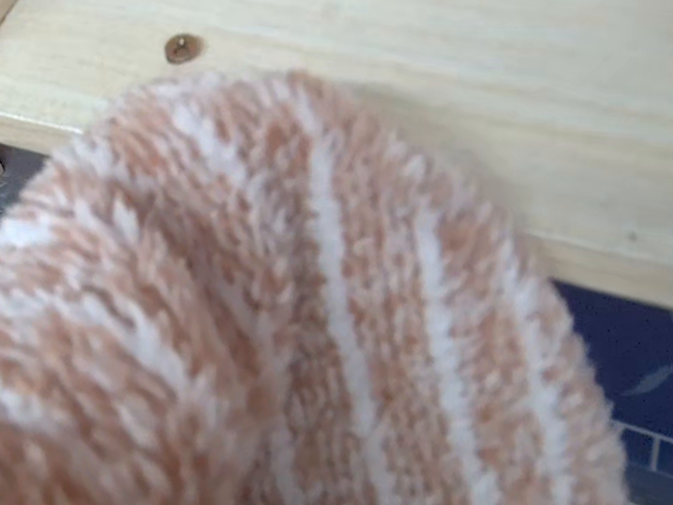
more distant of the spot at (251, 2) / the spot at (645, 168) ... The spot at (251, 2)
the spot at (67, 114) observed depth ... 13.2 cm
the spot at (242, 1) distance to camera ... 14.8 cm
